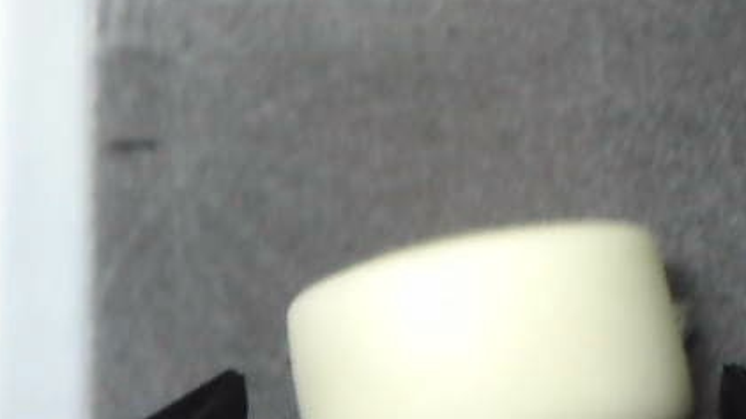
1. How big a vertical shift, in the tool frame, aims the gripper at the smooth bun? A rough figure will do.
1 centimeter up
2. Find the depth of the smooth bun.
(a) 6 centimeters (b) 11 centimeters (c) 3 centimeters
b
